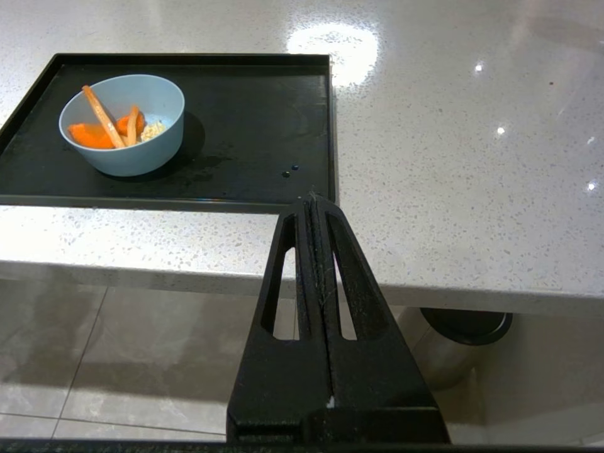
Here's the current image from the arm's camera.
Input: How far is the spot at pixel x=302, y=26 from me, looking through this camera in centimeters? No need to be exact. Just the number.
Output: 55
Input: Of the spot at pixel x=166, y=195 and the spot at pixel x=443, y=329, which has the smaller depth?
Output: spot at pixel x=166, y=195
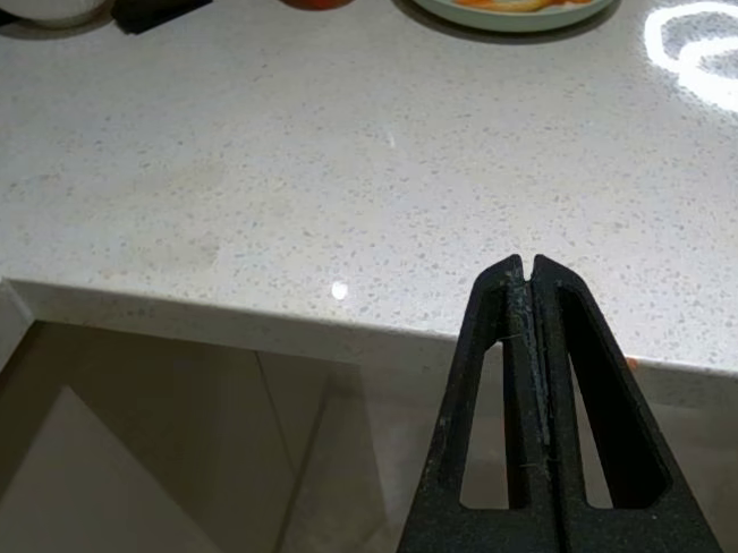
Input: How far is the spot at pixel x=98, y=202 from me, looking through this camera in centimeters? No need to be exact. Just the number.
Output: 47
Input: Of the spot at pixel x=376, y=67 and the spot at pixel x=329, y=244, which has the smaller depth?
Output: spot at pixel x=329, y=244
